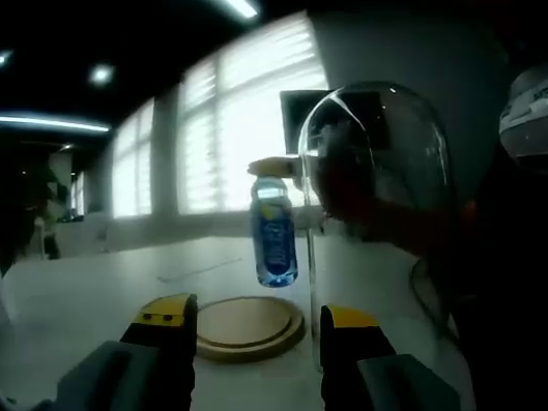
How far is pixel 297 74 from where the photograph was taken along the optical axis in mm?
1643

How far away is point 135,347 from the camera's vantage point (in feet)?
0.171

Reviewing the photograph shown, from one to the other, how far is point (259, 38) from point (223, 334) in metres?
2.531

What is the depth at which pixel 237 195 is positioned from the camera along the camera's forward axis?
1.987m

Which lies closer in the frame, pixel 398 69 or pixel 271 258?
pixel 271 258

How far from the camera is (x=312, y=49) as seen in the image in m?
1.550

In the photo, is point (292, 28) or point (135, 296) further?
point (292, 28)

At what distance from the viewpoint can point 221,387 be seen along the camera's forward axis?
151 mm

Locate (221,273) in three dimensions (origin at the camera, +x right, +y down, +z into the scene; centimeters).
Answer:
(-14.4, 18.7, 57.0)

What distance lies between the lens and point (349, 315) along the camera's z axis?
96mm

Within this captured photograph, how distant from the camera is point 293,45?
1648mm

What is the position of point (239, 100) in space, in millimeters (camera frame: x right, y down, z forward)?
(-330, -1033, 1978)

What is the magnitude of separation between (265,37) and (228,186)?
1.636 meters

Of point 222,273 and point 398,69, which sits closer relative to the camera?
point 222,273

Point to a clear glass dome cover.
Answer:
[375, 157]

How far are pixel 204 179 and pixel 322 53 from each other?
1689 mm

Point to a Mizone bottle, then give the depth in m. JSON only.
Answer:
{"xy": [274, 237], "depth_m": 0.354}

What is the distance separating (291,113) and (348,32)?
1.086 meters

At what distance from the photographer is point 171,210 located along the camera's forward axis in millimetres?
2520
